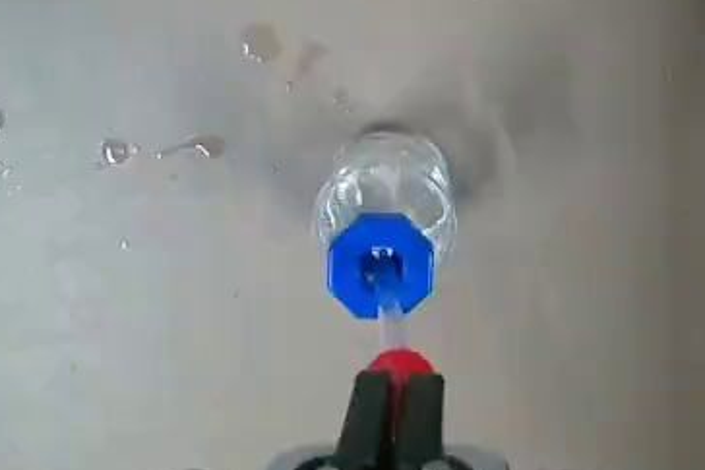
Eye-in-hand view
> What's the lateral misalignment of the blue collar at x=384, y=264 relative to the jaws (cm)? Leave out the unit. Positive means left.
1.1
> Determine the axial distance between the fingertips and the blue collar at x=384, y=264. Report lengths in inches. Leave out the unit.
3.7
